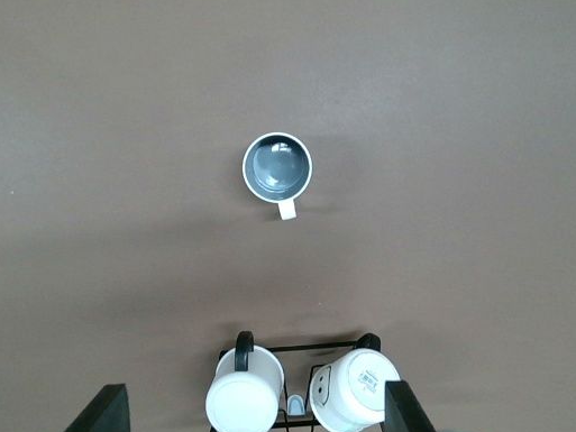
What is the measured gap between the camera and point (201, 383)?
2.182 ft

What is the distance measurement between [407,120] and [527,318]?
0.35 meters

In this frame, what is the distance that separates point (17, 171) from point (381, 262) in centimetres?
53.8

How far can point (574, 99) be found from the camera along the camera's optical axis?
23.24 inches

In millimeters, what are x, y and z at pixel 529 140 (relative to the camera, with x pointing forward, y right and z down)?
(600, 332, -103)

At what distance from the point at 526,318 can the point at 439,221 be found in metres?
0.20

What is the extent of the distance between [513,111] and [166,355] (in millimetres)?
612

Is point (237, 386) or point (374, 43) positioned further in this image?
point (374, 43)

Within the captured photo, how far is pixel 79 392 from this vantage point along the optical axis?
671 mm

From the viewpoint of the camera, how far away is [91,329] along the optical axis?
653mm

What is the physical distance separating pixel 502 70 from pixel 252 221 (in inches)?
15.62

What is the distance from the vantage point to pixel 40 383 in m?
0.67

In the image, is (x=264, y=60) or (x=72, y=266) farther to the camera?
(x=72, y=266)

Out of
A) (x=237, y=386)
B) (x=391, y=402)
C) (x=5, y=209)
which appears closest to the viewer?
(x=391, y=402)

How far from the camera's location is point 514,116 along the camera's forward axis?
0.59 m

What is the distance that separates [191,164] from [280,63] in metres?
0.18

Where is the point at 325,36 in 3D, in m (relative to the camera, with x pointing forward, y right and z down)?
(0.583, 0.049, -0.238)

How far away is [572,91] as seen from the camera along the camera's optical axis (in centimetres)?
58.9

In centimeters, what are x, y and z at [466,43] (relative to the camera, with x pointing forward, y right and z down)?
(58.2, 23.7, -22.9)

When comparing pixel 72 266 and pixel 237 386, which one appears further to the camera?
pixel 72 266

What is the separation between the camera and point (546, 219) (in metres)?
0.62

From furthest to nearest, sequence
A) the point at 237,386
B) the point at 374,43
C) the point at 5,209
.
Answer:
the point at 5,209 > the point at 374,43 > the point at 237,386

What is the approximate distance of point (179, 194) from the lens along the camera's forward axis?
0.62 meters
